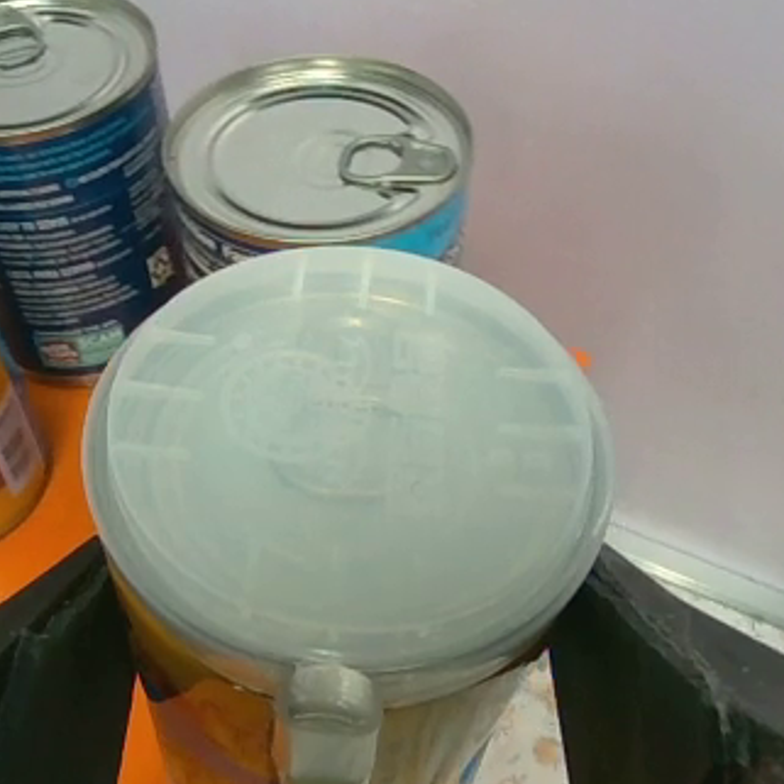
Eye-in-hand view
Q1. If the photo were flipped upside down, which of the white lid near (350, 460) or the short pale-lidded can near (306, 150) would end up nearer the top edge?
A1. the white lid

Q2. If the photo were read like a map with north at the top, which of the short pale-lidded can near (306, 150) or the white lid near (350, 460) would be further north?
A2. the short pale-lidded can

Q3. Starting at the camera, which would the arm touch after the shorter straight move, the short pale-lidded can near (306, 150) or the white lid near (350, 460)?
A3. the white lid

